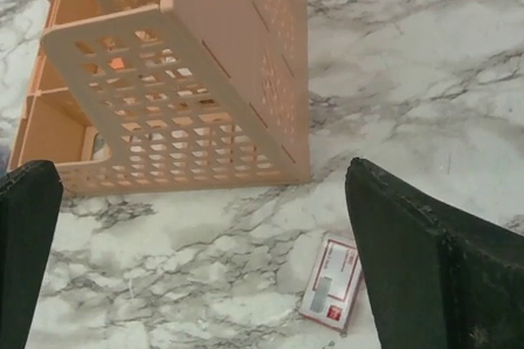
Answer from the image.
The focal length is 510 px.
How far am I from the small red-and-white cardboard box at (337, 274), measured at the fingertips in meters? Roughly is fine.

0.31 metres

